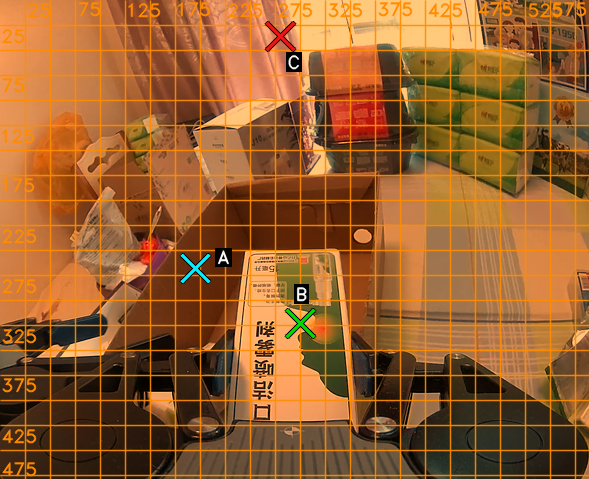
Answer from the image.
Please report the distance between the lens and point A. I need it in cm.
33.8 centimetres.
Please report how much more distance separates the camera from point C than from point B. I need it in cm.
116.2 centimetres.
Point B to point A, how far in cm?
25.4 centimetres.
